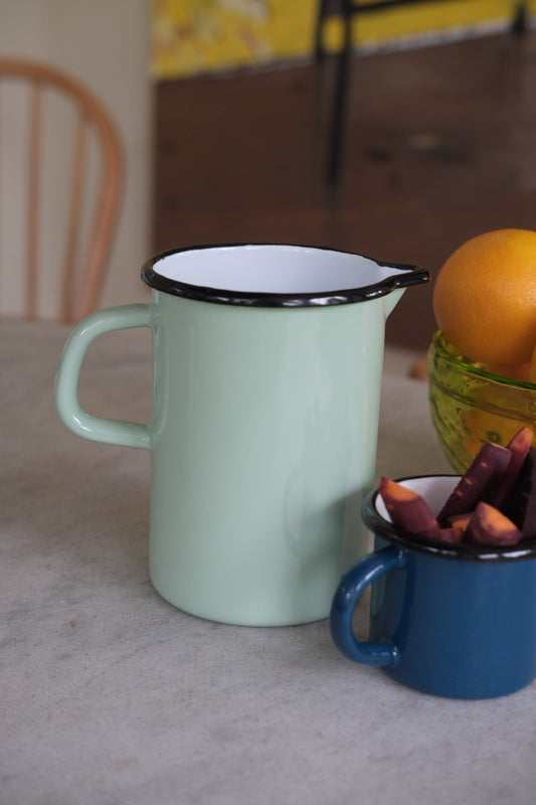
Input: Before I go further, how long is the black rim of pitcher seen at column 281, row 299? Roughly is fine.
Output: about 134 mm
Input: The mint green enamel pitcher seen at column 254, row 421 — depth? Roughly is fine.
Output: about 658 mm
